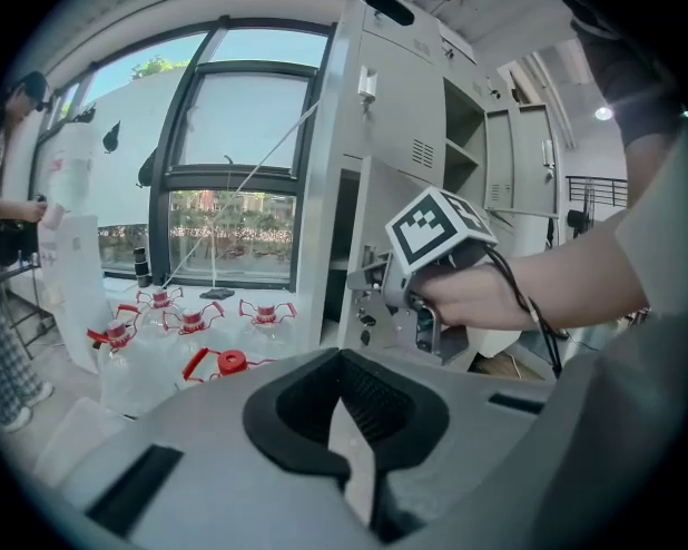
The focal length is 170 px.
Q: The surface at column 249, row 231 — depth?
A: The camera is 965mm from the surface at column 249, row 231.
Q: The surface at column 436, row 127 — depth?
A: The camera is 340mm from the surface at column 436, row 127.
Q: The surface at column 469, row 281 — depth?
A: The camera is 139mm from the surface at column 469, row 281.
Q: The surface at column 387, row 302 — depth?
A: The camera is 173mm from the surface at column 387, row 302.
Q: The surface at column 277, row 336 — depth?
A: The camera is 533mm from the surface at column 277, row 336.
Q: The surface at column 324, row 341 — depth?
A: The camera is 433mm from the surface at column 324, row 341.
